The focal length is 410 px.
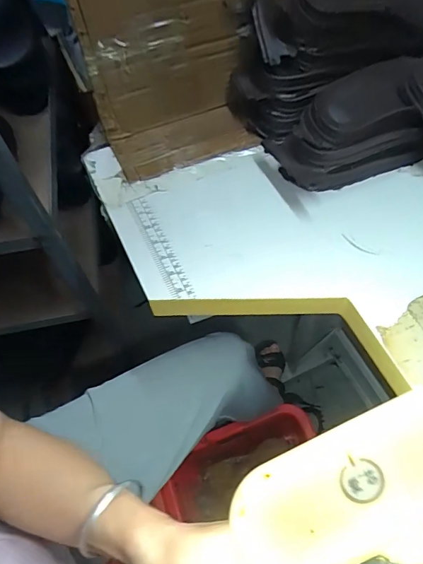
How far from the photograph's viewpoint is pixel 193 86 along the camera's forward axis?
591 mm

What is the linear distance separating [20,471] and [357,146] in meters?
0.488

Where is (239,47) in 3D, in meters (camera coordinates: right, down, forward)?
(0.043, -0.307, 0.593)

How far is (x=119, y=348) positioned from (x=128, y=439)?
0.520 meters

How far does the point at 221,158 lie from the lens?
0.566 metres

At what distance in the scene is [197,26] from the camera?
0.555 m

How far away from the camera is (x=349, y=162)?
20.28 inches

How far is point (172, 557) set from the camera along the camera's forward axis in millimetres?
227

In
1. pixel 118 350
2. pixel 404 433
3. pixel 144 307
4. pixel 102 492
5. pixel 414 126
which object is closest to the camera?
pixel 404 433

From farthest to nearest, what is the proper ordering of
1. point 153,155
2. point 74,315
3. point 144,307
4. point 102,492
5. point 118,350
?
point 144,307
point 118,350
point 74,315
point 153,155
point 102,492

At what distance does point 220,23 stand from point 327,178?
23.5cm

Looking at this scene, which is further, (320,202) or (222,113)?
(222,113)

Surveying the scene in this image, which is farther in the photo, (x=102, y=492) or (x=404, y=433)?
(x=102, y=492)

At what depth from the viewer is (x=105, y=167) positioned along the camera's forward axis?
0.574 m

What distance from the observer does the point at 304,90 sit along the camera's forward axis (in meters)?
0.572

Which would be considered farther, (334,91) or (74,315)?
(74,315)

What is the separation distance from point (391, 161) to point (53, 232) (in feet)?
1.679

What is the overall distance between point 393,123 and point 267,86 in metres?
0.176

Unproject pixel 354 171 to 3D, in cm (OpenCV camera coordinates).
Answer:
(18.9, -14.0, 53.7)

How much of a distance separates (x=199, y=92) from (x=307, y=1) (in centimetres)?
18.0

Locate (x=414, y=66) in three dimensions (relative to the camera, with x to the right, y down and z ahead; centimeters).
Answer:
(25.4, -26.1, 52.1)

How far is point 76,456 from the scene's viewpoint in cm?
33.0

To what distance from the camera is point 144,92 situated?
1.870 ft
